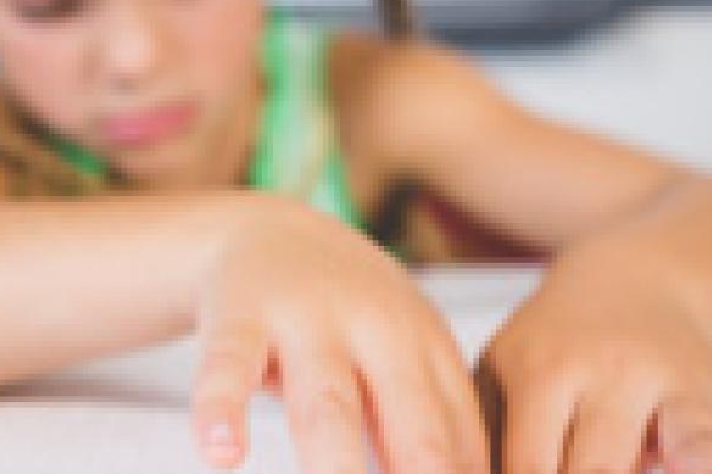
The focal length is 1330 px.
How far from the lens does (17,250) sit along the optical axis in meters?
0.41

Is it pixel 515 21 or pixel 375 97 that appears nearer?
pixel 375 97

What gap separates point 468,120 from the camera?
2.20 ft

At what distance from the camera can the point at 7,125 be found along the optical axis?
2.13 feet

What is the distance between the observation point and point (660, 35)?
4.19ft

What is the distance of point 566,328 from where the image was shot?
0.35 m

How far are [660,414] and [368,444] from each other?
2.7 inches

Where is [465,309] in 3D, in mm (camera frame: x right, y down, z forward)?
(42, 28, 518)

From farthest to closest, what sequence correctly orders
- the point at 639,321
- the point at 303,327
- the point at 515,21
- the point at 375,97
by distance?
the point at 515,21 > the point at 375,97 > the point at 639,321 > the point at 303,327

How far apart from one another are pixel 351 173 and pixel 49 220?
31cm

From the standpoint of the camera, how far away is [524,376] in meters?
0.33

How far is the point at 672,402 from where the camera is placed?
31cm

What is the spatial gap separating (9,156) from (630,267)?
1.10ft

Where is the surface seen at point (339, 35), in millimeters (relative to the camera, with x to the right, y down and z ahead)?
(-10, -118, 775)

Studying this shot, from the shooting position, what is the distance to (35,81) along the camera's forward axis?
56 centimetres

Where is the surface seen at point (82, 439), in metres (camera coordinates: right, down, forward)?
(-0.07, 0.06, 0.36)

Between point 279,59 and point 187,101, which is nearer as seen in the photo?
point 187,101

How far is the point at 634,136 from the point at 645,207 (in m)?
0.75

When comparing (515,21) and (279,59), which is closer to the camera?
(279,59)

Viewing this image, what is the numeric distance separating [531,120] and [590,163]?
62mm

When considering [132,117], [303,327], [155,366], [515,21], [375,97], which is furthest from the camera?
[515,21]

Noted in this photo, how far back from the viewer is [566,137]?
647mm

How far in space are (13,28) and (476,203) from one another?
0.25 metres
